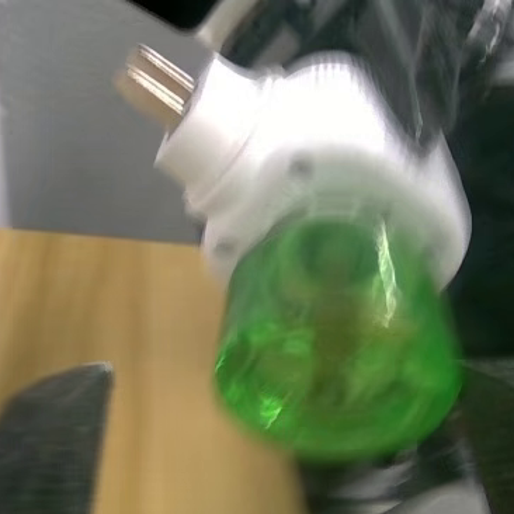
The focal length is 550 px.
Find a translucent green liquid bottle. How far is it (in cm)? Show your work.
Pixel: (339, 365)
Opposite edges: (326, 212), (343, 459)
Size in pixels = sqrt((343 - 326)^2 + (459 - 212)^2) = 248 px
Physical size ≈ 4.6 cm
Distance from the camera = focal length * physical size / size in pixels = 550 * 4.6 / 248 = 10.2 cm
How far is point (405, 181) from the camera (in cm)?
10.8
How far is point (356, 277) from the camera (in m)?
0.096
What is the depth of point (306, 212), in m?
0.106
